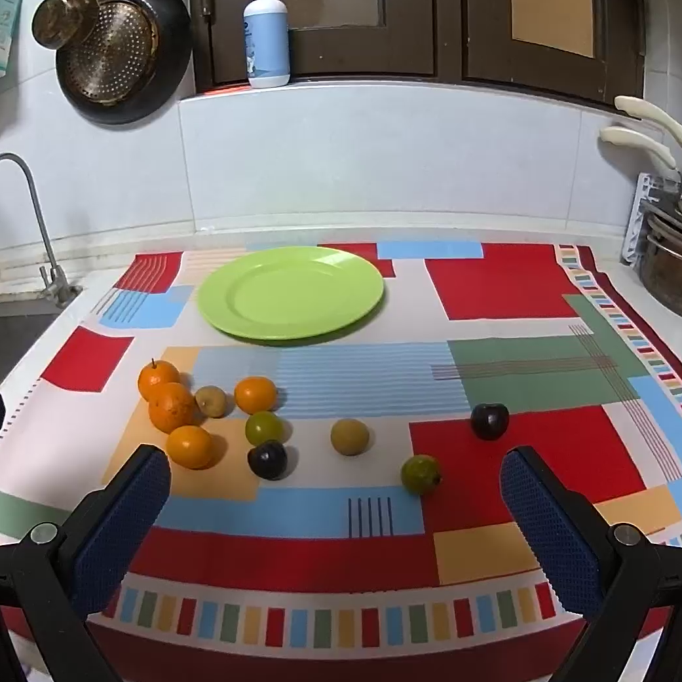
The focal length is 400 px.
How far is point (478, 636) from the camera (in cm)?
16.8
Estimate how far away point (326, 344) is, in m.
0.404
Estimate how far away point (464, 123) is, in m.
0.488
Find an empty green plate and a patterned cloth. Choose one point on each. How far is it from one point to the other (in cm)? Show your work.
Empty green plate: at (291, 293), depth ≈ 48.8 cm
Patterned cloth: at (513, 289), depth ≈ 49.2 cm
Difference in the image plane ≈ 28.6 cm
Depth difference = 49.2 - 48.8 = 0.4 cm
Total distance = √(difference in the image plane² + depth difference²) = √(28.6² + 0.4²) = 28.6 cm
